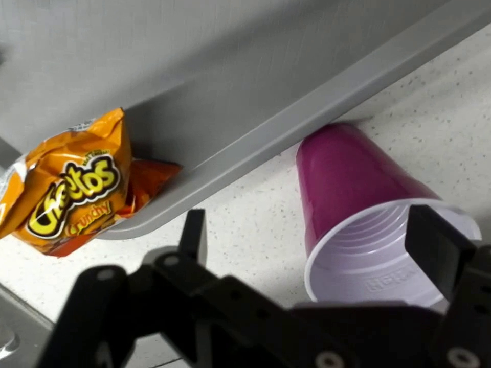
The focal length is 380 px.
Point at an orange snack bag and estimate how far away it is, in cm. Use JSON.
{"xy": [79, 189], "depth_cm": 21.0}
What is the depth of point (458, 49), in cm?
24.0
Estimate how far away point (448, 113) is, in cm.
26.7
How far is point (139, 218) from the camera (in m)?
0.292
